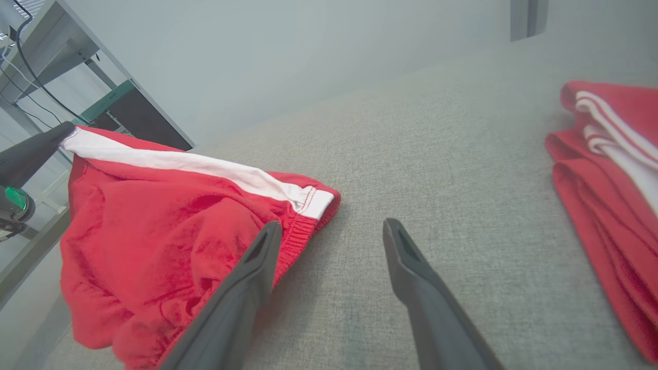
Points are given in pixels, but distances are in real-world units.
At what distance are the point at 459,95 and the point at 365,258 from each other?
0.562 feet

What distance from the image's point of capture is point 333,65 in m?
0.589

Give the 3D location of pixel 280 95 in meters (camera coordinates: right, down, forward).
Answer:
(-0.126, -0.233, 0.672)

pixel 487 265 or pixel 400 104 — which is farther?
pixel 400 104

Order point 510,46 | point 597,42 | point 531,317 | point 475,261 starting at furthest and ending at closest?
1. point 510,46
2. point 597,42
3. point 475,261
4. point 531,317

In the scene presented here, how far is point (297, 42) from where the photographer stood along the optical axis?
0.570 m

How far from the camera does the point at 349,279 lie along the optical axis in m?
0.146

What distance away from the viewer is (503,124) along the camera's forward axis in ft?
0.578

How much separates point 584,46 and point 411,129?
0.164m

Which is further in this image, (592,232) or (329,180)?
(329,180)

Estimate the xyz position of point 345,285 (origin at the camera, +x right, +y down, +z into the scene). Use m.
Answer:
(0.010, 0.059, 0.145)

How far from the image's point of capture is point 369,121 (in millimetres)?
255

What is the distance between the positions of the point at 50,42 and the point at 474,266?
1155 mm

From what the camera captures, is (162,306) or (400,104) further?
(400,104)

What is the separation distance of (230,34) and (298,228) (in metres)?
0.602

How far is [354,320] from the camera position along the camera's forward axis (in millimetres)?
131

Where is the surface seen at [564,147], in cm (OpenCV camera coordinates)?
(13.1, -2.0, 13.5)

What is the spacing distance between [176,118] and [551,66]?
882 mm

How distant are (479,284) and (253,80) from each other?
67.5cm

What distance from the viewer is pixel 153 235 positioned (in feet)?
0.515

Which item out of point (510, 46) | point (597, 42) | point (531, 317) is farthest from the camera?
point (510, 46)

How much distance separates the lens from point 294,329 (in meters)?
0.140

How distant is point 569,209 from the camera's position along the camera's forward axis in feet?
0.390
